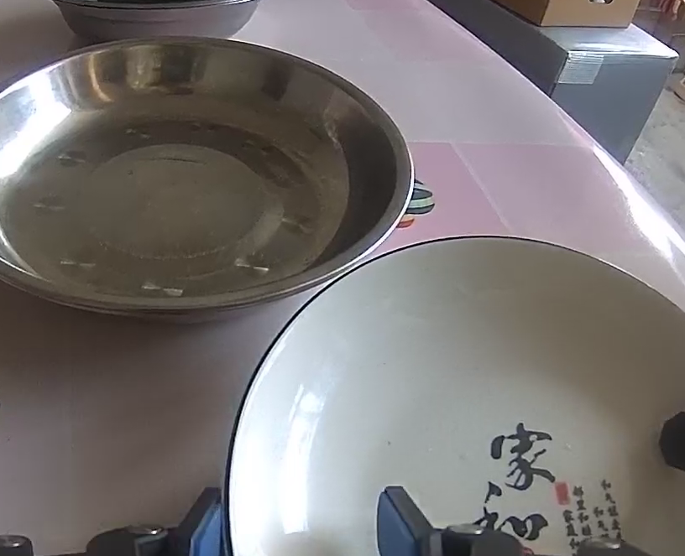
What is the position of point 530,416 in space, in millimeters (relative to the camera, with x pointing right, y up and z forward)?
(62, -44, 196)

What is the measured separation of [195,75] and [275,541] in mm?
245

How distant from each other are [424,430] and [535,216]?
0.558 feet

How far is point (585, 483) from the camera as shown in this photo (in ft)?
0.608

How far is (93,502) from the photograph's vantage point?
16.9 centimetres

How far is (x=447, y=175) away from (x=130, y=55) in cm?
17.7

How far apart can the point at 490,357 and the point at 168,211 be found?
0.484 feet

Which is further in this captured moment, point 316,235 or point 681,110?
point 681,110

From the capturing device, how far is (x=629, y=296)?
0.663 feet

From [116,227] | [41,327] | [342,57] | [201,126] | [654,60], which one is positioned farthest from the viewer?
[654,60]

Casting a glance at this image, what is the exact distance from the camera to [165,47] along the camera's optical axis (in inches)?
11.99

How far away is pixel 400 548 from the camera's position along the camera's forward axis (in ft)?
0.372

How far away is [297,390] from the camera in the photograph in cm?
17.1

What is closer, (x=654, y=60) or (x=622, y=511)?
(x=622, y=511)

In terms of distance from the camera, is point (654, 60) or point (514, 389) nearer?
point (514, 389)

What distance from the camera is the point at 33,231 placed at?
0.769ft

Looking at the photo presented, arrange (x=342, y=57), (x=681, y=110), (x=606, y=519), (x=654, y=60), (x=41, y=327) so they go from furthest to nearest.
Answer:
(x=681, y=110)
(x=654, y=60)
(x=342, y=57)
(x=41, y=327)
(x=606, y=519)

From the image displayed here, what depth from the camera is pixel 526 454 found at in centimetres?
18.9

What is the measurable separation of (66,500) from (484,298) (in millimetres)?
148

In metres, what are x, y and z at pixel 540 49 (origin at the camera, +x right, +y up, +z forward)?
(0.275, 0.323, 0.803)

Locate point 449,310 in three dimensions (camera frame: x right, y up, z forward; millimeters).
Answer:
(35, -10, 201)

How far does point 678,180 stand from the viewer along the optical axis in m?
1.490

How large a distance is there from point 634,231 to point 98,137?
11.41 inches
